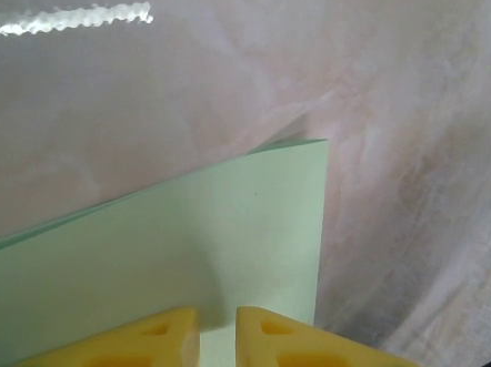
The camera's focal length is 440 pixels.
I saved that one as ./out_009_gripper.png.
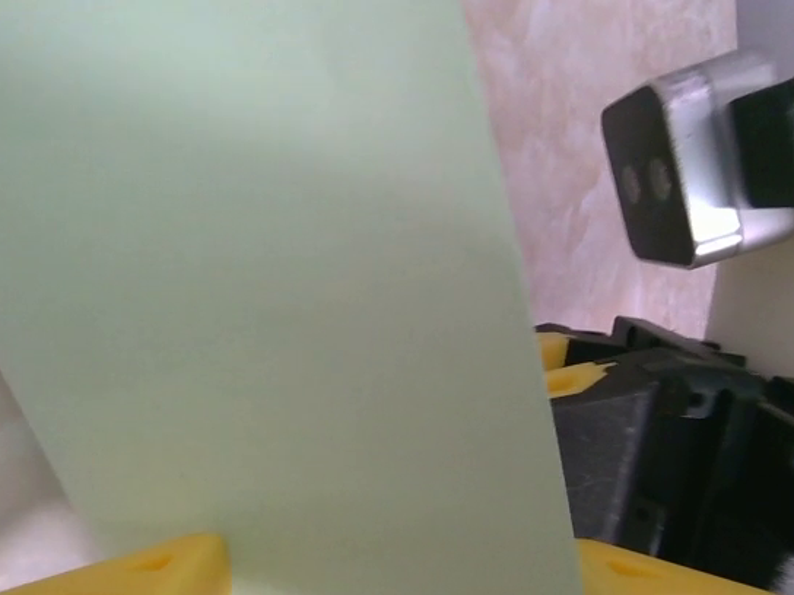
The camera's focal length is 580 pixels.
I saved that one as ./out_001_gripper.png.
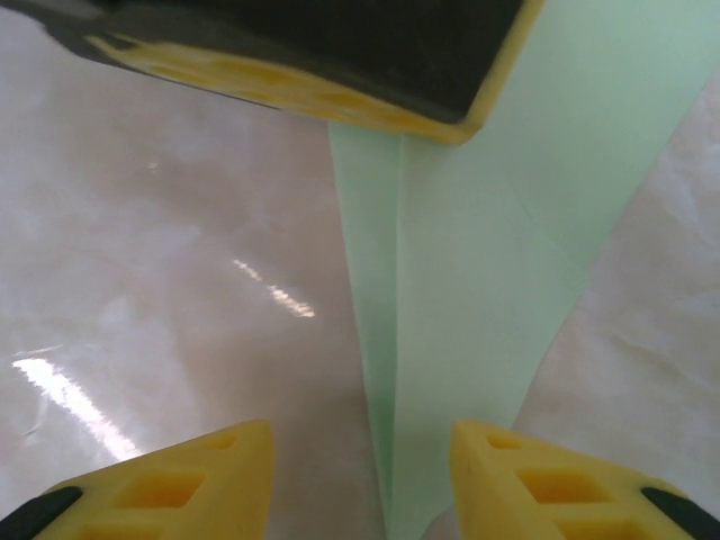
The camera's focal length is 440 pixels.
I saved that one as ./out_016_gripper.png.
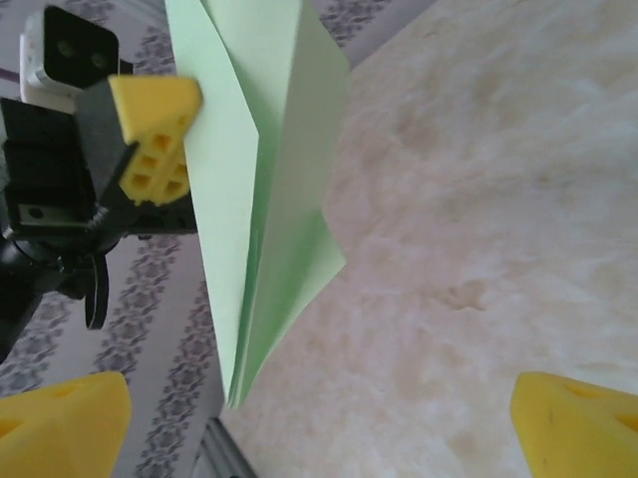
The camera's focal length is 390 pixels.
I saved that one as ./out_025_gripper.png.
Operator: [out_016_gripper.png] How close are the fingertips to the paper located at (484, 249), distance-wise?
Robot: 6.1 cm
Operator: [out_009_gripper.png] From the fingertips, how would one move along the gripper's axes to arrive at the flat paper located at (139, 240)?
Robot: 1.3 cm to the left, then 2.8 cm up, then 0.8 cm back
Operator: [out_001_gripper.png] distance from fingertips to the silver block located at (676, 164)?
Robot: 8.7 cm
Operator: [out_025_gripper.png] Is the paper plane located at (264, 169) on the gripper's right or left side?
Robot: left
